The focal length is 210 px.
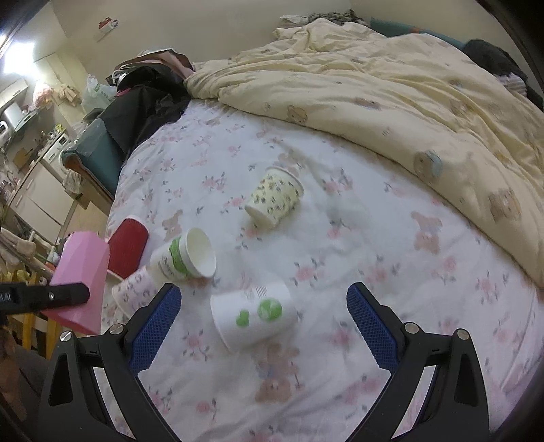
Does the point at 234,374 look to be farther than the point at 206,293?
No

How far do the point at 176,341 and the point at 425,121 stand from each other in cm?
56.9

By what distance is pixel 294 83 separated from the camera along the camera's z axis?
1.348 ft

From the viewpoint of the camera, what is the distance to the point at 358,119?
0.307 meters

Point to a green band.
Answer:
(177,254)

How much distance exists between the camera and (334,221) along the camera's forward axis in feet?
0.952

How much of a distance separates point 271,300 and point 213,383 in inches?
5.67

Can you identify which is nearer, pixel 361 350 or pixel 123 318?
pixel 361 350

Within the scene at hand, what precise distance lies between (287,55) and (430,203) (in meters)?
0.740

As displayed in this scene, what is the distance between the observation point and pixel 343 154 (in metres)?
0.340

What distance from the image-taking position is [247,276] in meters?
0.282

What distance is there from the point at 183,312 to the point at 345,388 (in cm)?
23.9

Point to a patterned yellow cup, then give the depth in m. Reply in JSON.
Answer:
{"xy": [275, 197], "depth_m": 0.284}

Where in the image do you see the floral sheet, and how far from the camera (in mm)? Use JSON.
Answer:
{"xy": [374, 238], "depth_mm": 252}

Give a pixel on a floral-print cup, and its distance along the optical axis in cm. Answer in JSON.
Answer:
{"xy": [131, 292], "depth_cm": 24.4}

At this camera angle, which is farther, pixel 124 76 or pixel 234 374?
pixel 124 76

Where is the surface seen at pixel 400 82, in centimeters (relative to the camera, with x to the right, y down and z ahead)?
(35.6, -37.4, 35.9)

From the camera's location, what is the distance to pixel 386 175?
0.955 feet

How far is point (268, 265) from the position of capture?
11.18 inches

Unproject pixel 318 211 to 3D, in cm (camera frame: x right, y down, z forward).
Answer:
(8.3, -2.1, 30.9)

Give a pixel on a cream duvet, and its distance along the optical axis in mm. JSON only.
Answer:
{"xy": [390, 91], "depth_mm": 332}

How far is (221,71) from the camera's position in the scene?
0.621 meters
